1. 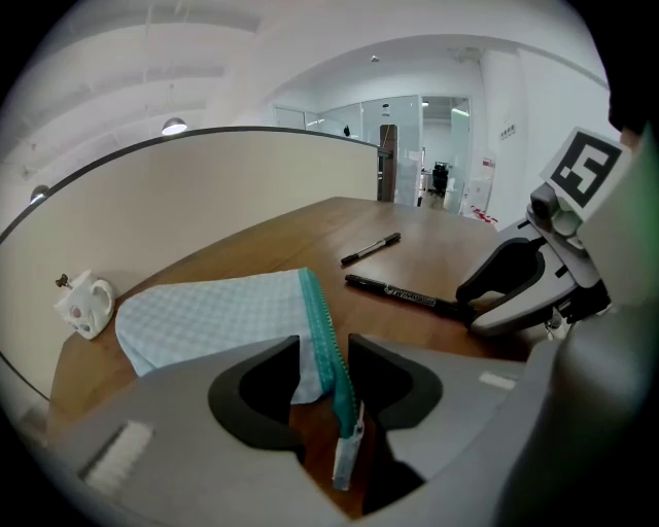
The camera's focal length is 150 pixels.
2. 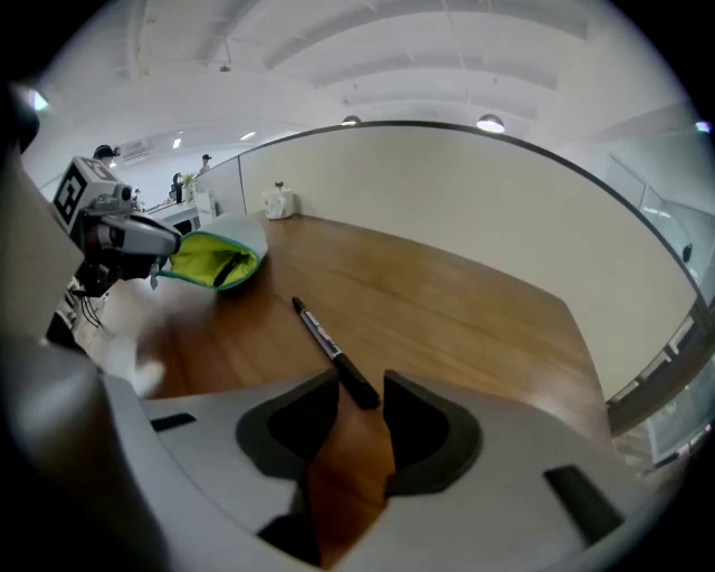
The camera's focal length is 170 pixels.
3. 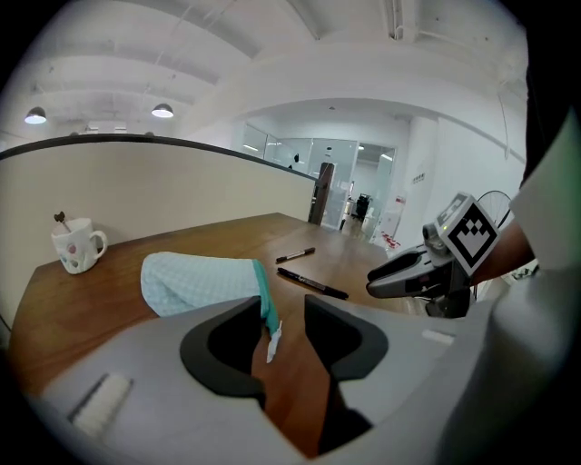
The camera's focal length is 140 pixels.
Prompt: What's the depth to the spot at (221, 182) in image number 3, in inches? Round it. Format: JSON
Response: {"answer_in": 18}

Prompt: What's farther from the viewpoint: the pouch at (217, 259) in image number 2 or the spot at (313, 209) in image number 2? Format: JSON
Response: {"answer": "spot at (313, 209) in image number 2"}

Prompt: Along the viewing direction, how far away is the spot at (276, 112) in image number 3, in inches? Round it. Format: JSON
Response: {"answer_in": 83}

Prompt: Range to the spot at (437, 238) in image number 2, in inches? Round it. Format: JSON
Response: {"answer_in": 14}

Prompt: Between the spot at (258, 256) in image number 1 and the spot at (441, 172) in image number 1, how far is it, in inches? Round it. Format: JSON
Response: {"answer_in": 180}

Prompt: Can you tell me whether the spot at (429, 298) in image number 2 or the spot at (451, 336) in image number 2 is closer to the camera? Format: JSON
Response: {"answer": "spot at (451, 336) in image number 2"}

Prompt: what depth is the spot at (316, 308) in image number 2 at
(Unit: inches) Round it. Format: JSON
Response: {"answer_in": 7}

